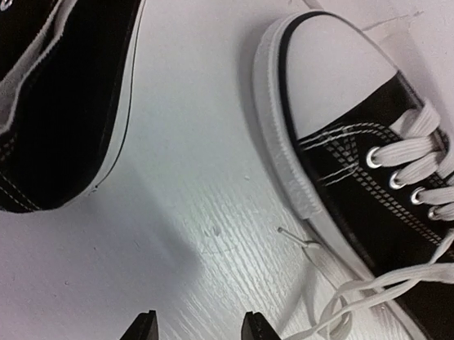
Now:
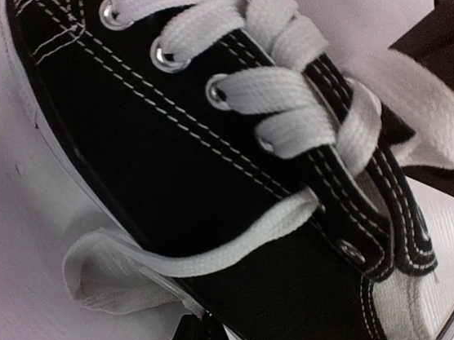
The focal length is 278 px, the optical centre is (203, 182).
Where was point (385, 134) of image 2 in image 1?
moved
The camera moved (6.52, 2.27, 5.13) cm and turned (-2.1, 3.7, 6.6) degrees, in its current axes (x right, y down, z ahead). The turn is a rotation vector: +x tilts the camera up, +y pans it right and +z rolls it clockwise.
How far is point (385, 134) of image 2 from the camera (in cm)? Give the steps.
In image 1: it moved, so can't triangulate
Depth ≈ 6.8 cm
